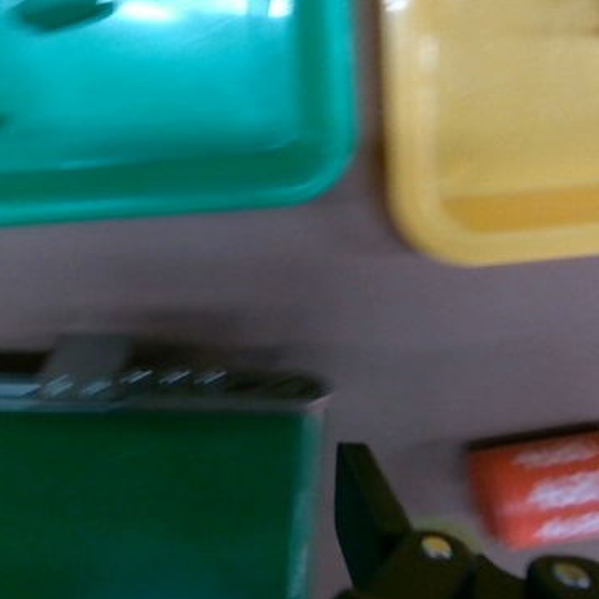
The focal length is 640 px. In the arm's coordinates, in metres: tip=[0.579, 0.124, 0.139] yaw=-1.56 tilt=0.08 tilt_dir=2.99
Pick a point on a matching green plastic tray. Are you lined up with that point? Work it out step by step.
Matching green plastic tray: pixel (204, 98)
Where the gripper would land: (184, 295)
Error right in the image ~ 0.011 m
Error up in the image ~ 0.092 m
Image right, in the arm's axes = (cos(yaw), sin(yaw)) = (cos(-1.56), sin(-1.56)) = (0.011, -1.000)
Image up, in the arm's axes = (-sin(yaw), cos(yaw)) = (1.000, 0.011)
Move = error right * image right + error up * image up = 0.011 * (0.011, -1.000) + 0.092 * (1.000, 0.011) = (0.092, -0.010) m
New position = tip + move = (0.579, 0.124) + (0.092, -0.010) = (0.671, 0.114) m
Distance to move = sqrt(0.092**2 + (-0.010)**2) = 0.093 m
Lined up (within 0.02 m)? 0.093 >= 0.02, so no
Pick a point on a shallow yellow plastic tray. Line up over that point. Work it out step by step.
Shallow yellow plastic tray: pixel (550, 136)
Where the gripper would land: (184, 295)
Error right in the image ~ 0.166 m
Error up in the image ~ 0.074 m
Image right, in the arm's axes = (cos(yaw), sin(yaw)) = (cos(-1.56), sin(-1.56)) = (0.011, -1.000)
Image up, in the arm's axes = (-sin(yaw), cos(yaw)) = (1.000, 0.011)
Move = error right * image right + error up * image up = 0.166 * (0.011, -1.000) + 0.074 * (1.000, 0.011) = (0.076, -0.165) m
New position = tip + move = (0.579, 0.124) + (0.076, -0.165) = (0.655, -0.041) m
Distance to move = sqrt(0.076**2 + (-0.165)**2) = 0.182 m
Lined up already (within 0.02 m)? 0.182 >= 0.02, so no
